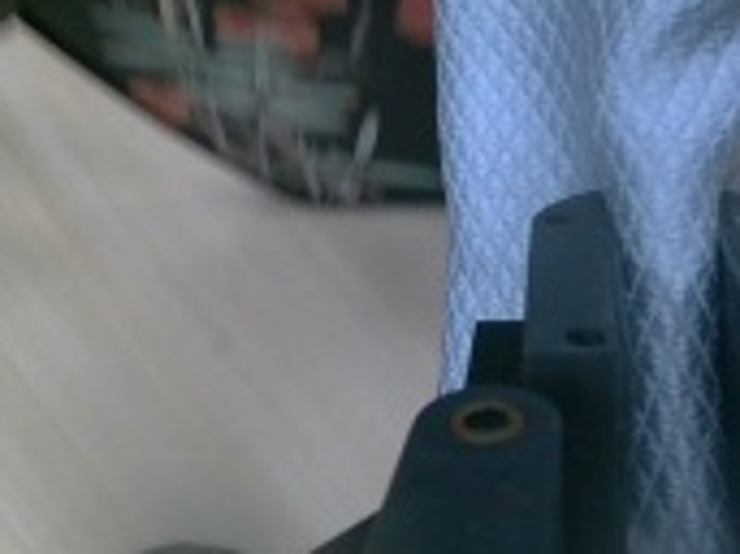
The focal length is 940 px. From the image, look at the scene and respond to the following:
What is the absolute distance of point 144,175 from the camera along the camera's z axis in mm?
282

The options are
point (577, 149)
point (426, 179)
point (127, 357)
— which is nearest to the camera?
point (577, 149)

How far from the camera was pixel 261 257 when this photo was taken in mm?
267

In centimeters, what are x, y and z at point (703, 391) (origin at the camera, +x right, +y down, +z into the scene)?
(3.1, 1.1, 8.4)

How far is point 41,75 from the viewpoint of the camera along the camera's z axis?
0.985ft

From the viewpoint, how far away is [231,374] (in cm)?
25.8

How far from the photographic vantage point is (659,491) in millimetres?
84

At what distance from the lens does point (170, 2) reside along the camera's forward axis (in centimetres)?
19.9

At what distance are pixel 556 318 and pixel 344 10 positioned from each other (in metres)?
0.129

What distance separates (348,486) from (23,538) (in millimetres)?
79

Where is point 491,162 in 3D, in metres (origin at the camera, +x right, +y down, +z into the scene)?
(0.014, -0.013, 0.104)

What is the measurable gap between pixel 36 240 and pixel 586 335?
0.234 meters

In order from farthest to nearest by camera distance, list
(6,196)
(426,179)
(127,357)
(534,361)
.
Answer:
(6,196), (127,357), (426,179), (534,361)

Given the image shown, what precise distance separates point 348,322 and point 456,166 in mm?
152

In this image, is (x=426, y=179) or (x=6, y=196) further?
(x=6, y=196)

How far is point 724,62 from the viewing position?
8.7cm

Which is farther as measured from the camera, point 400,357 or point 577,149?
point 400,357

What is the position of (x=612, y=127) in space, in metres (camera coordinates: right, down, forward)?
(0.024, -0.015, 0.091)

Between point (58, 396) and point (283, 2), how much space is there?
12.8cm

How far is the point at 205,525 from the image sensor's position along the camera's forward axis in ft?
0.811

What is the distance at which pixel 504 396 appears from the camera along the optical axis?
0.228ft

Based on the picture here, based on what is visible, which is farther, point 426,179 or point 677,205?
point 426,179

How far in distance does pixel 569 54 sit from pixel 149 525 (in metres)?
0.188
